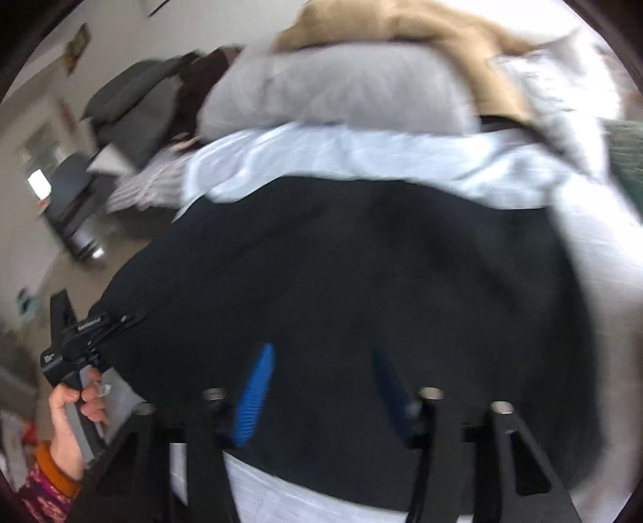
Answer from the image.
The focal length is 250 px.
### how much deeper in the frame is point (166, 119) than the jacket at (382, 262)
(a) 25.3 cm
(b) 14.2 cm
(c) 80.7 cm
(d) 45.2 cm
d

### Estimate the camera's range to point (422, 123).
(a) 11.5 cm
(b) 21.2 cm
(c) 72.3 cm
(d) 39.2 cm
d

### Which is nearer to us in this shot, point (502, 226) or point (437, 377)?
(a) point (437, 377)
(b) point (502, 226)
a

